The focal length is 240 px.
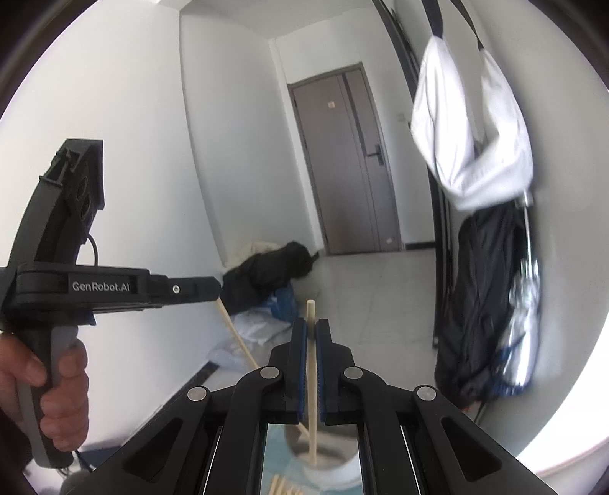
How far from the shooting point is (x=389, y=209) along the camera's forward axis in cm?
225.4

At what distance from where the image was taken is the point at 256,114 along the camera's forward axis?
178.8cm

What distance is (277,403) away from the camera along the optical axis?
64 millimetres

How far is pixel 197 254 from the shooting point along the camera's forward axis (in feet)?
3.861

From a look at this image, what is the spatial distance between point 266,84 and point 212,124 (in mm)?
1053

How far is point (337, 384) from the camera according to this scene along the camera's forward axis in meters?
0.072

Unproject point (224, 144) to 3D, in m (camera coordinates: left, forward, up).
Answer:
(0.547, 1.437, 0.706)

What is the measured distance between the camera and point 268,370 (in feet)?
0.248

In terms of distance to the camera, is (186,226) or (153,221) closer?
(153,221)

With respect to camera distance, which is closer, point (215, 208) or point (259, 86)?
point (215, 208)

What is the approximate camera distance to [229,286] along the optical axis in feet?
3.831

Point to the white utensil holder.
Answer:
(336,467)

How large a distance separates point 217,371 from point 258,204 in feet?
3.930

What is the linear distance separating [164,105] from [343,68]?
182.7cm

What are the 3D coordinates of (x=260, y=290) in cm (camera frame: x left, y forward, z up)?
(22.8, 119.0, -21.7)

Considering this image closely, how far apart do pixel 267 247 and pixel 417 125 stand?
4.015ft

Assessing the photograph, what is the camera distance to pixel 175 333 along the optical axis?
97.8 cm

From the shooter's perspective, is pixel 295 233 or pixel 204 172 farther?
pixel 295 233
